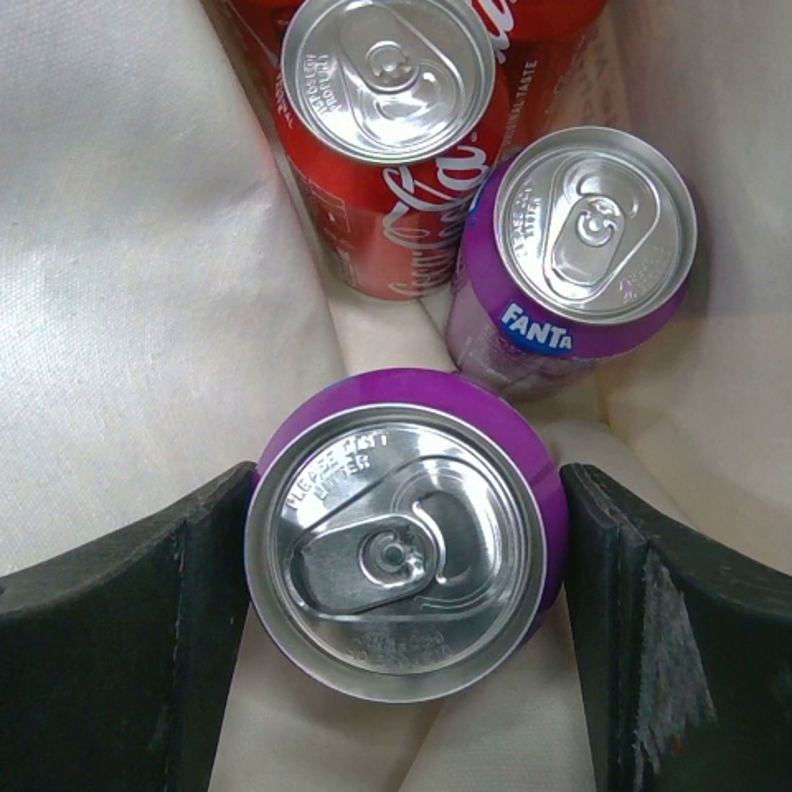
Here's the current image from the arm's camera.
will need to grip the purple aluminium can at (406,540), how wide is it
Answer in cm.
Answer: 5.7 centimetres
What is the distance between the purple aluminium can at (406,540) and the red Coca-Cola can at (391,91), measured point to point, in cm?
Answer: 11.4 centimetres
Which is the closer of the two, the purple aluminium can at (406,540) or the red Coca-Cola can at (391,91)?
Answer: The purple aluminium can
